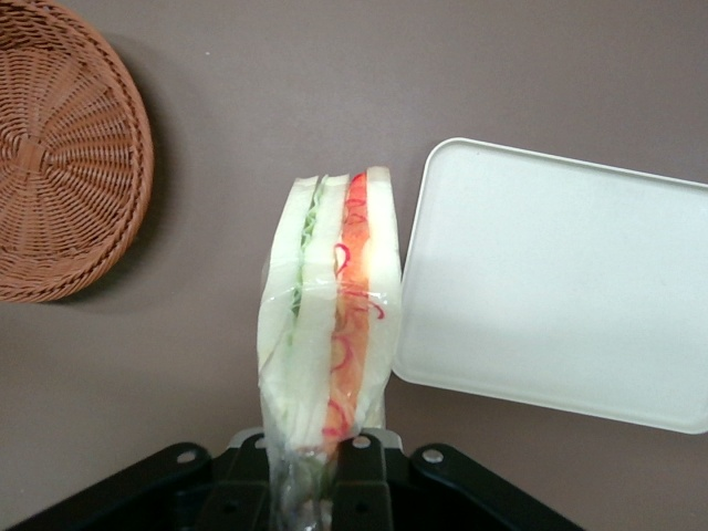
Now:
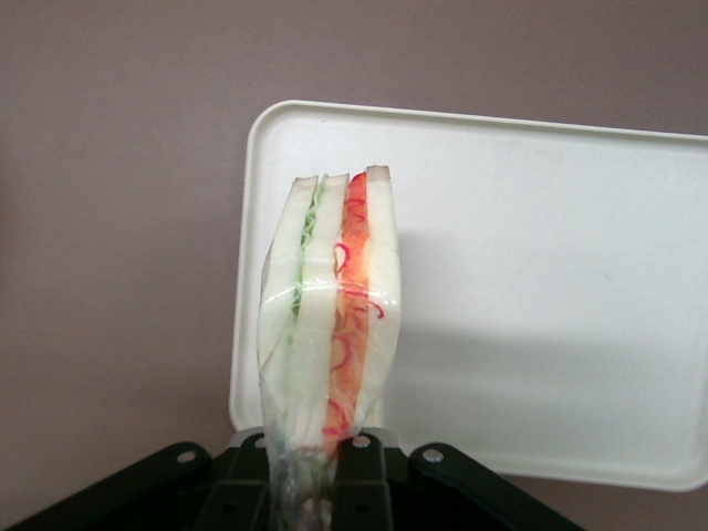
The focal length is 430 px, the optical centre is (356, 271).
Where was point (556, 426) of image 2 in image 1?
[612, 384]
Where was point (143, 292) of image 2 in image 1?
hidden
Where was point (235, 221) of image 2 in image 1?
[403, 220]
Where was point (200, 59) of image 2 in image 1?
[391, 99]
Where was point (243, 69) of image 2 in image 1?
[423, 109]
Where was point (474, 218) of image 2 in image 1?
[575, 234]
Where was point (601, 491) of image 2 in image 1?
[636, 431]
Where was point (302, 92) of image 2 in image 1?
[463, 131]
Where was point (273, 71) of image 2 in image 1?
[444, 113]
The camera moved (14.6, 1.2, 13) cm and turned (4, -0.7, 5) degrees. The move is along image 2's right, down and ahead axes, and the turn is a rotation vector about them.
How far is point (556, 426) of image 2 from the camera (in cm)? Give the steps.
Same point in image 1: (612, 384)
Lens distortion: small
Without the rotation = (612, 384) rotated by (-4, 0.7, -5) degrees = (635, 394)
Parallax in x = 635 − 556 = 79 px
Pixels from centre = 635 − 356 = 279 px
Depth = (focal length × move right − pixels from centre × move ahead) / parallax = (430 × 14.6 − 279 × 13) / 79 = (6278 − 3627) / 79 = 2651 / 79 = 33.6 cm
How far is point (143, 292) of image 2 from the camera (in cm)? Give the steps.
Same point in image 1: hidden, so can't triangulate
Depth ≈ 33.9 cm
